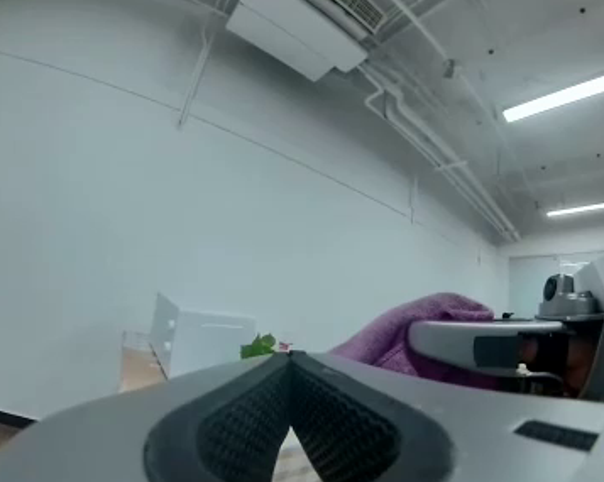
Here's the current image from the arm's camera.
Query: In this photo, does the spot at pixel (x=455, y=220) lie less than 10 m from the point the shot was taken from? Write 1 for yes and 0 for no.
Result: 1
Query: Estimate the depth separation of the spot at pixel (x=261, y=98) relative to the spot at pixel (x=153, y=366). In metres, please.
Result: Roughly 1.04 m.
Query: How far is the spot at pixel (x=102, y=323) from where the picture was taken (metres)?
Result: Roughly 1.14 m.
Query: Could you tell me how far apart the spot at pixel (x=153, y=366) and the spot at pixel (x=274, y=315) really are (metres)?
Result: Roughly 1.05 m.
